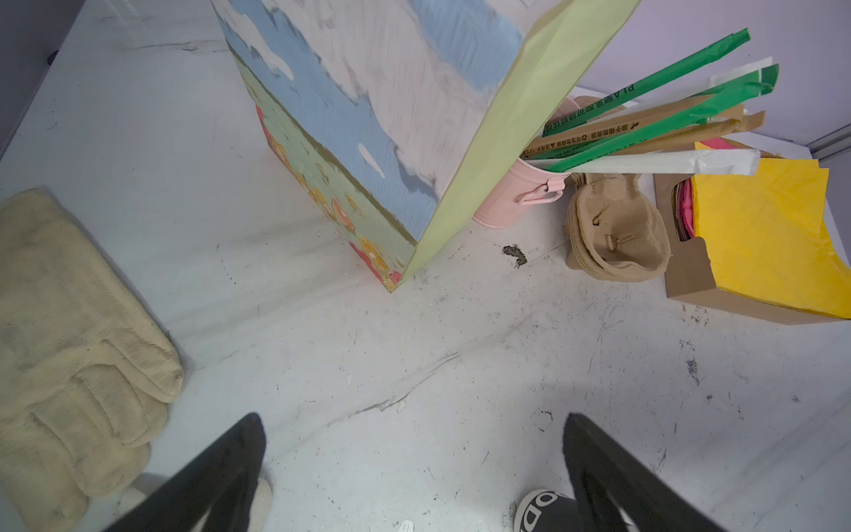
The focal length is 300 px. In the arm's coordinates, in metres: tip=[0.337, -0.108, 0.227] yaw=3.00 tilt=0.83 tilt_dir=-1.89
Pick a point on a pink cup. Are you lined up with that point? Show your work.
Pink cup: at (530, 185)
Going straight down, the gripper lands at: (374, 398)
Offset right in the image ≈ 0.129 m
Offset up in the image ≈ 0.171 m
Image right, in the arm's axes = (cos(yaw), sin(yaw)) = (cos(3.00), sin(3.00)) = (-0.990, 0.141)
Image up, in the arm's axes = (-sin(yaw), cos(yaw)) = (-0.141, -0.990)
Move = offset right * image right + offset up * image up = 0.129 * (-0.990, 0.141) + 0.171 * (-0.141, -0.990) = (-0.152, -0.151) m
New position = tip + move = (0.337, -0.108) + (-0.152, -0.151) = (0.185, -0.259) m
Length of the move = sqrt((-0.152)^2 + (-0.151)^2) = 0.214 m
Lined up (within 0.02 m)? 0.214 >= 0.02, so no
